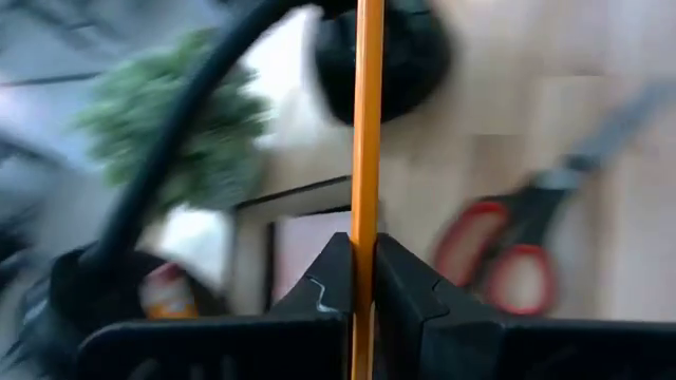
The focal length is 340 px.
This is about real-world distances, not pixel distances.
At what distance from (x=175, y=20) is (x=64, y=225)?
1.668m

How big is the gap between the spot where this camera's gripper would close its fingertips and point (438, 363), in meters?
0.058

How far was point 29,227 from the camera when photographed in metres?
2.191

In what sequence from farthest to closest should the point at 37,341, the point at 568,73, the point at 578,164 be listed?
the point at 568,73 → the point at 578,164 → the point at 37,341

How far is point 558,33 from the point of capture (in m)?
0.267

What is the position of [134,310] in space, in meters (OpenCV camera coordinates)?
(-0.146, 0.084, 0.241)

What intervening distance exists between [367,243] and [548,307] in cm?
16.8

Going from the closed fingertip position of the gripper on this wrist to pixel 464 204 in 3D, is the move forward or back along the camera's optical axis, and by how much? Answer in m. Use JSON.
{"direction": "forward", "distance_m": 0.138}

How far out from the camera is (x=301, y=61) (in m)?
0.391

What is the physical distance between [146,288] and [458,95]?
29.0cm

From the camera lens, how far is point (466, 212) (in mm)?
244

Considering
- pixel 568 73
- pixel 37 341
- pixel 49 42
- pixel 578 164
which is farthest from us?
pixel 49 42

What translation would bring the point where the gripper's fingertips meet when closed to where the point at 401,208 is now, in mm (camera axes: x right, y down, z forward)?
(38, -7, 157)

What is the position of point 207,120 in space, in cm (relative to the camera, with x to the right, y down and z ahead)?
(-9.5, -5.2, 24.5)

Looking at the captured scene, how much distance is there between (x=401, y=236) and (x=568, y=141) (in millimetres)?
132

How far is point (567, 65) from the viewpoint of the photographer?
0.253 m

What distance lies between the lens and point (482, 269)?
0.224m

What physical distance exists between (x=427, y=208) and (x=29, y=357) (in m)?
0.264

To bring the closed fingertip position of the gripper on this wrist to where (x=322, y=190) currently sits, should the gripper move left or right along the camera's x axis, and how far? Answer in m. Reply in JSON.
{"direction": "left", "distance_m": 0.023}

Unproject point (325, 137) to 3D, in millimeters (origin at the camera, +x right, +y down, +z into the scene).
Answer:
(-14, -53, 329)

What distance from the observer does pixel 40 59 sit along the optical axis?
2.614m

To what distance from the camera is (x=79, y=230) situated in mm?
1926

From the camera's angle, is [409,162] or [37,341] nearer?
[37,341]

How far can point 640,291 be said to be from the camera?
0.186 metres

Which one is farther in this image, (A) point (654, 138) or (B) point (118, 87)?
(B) point (118, 87)

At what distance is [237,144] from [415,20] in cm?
16.1

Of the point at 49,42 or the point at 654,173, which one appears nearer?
the point at 654,173
